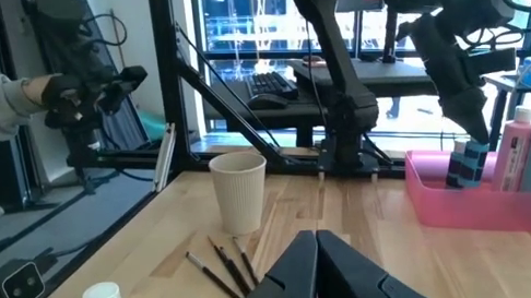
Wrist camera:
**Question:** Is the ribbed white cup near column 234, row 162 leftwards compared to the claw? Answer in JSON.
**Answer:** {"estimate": true}

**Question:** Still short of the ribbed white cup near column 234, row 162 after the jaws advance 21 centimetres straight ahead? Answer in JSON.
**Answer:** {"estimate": true}

